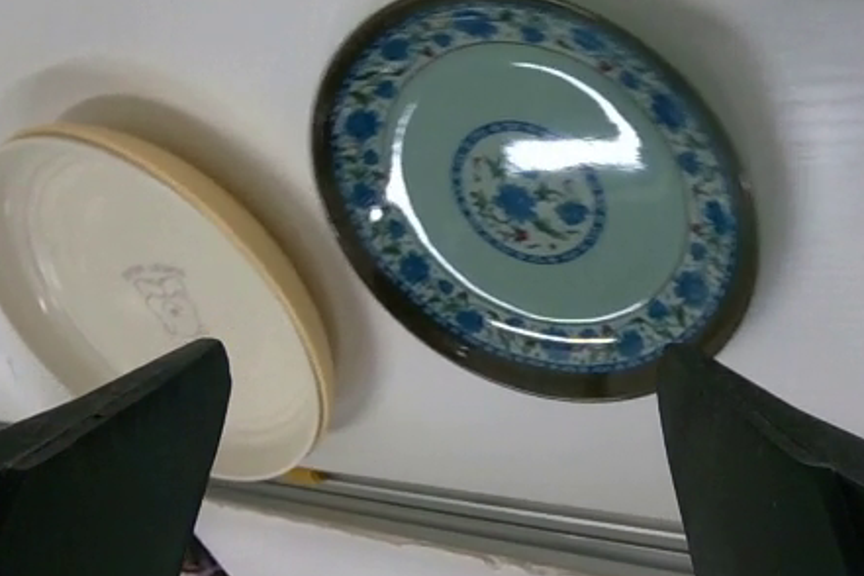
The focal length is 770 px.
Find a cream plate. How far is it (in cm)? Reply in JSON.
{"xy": [120, 255], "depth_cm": 36.3}
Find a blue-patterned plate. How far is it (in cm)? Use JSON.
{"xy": [533, 191], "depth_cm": 24.8}
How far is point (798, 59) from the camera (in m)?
0.191
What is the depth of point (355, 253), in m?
0.287
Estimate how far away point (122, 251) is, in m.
0.360
